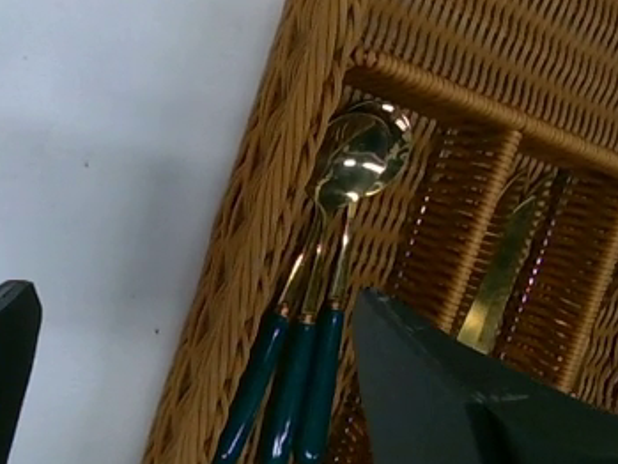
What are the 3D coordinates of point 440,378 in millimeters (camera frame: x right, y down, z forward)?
(17, 19, 96)

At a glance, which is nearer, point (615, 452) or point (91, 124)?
point (615, 452)

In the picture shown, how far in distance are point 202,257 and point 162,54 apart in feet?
0.31

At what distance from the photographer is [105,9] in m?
0.28

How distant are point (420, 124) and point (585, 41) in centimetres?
10.7

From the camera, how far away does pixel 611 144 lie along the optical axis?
41.3 centimetres

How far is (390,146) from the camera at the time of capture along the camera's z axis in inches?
12.28

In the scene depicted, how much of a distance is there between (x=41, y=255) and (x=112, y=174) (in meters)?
0.05

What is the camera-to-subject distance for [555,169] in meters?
0.40

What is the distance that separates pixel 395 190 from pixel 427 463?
0.859 feet

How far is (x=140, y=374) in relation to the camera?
32.2 cm

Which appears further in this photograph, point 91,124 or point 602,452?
point 91,124

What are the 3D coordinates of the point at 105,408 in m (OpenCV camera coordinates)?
(-0.095, 0.083, 0.318)

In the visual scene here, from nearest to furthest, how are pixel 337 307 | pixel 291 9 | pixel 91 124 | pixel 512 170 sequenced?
pixel 91 124 → pixel 291 9 → pixel 337 307 → pixel 512 170

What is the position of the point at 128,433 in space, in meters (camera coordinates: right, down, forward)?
(-0.087, 0.096, 0.326)

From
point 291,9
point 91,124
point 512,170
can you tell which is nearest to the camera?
point 91,124

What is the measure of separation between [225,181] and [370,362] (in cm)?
19.5

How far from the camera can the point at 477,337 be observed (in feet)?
1.29

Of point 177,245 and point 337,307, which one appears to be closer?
point 177,245

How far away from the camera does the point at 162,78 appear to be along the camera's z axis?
29.4cm

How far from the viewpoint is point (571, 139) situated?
32.5cm

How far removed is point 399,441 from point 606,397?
0.37m

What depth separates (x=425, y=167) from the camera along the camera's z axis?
0.36 meters
